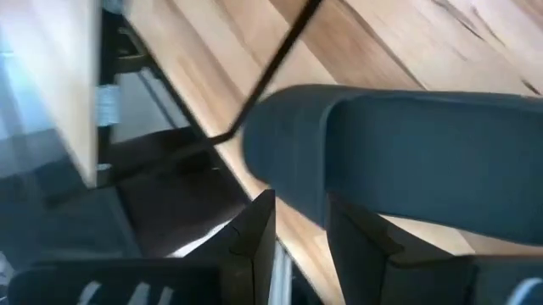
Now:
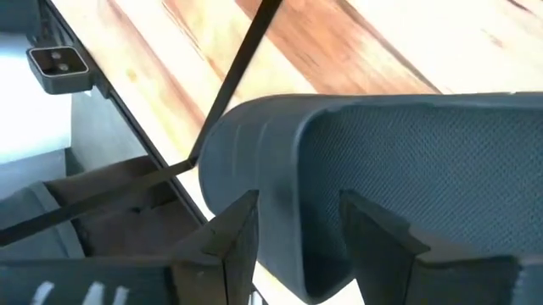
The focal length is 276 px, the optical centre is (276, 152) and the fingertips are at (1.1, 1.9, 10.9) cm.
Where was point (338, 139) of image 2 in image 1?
[354, 123]
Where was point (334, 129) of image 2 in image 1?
[351, 114]
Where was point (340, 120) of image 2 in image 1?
[356, 108]
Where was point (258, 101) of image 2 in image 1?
[291, 90]
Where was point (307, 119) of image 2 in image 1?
[330, 107]
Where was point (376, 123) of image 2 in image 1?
[382, 111]
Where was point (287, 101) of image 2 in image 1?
[315, 91]
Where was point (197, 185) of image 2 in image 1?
[236, 154]
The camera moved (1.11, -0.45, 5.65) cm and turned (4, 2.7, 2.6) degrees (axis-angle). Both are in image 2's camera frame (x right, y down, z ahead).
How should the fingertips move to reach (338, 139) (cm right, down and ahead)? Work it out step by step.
In image 1: (354, 123)
Lens distortion: small
With the camera's turn undone = (354, 123) rotated by (-4, -2.7, -2.6) degrees = (339, 139)
Parallax in x = 339 - 338 = 1 px, too small to triangulate
Depth: about 14.2 cm
Right of the camera = (x - centre x) * depth / focal length = (338 - 276) * 14.2 / 276 = 3.2 cm
Down from the camera = (y - centre y) * depth / focal length = (139 - 152) * 14.2 / 276 = -0.7 cm
From the fingertips = (right, down, depth) - fingertips = (3.2, -0.7, 14.2) - (1.1, 1.9, 10.9) = (2.1, -2.6, 3.3) cm
Between the fingers? no
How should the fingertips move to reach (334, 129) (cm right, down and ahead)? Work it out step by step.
In image 1: (351, 114)
Lens distortion: small
With the camera's turn undone = (351, 114) rotated by (-4, -2.7, -2.6) degrees = (335, 131)
Parallax in y = 131 - 129 = 2 px, too small to triangulate
Depth: about 14.2 cm
Right of the camera = (x - centre x) * depth / focal length = (334 - 276) * 14.2 / 276 = 3.0 cm
Down from the camera = (y - centre y) * depth / focal length = (129 - 152) * 14.2 / 276 = -1.2 cm
From the fingertips = (right, down, depth) - fingertips = (3.0, -1.2, 14.2) - (1.1, 1.9, 10.9) = (1.9, -3.1, 3.3) cm
Between the fingers? no
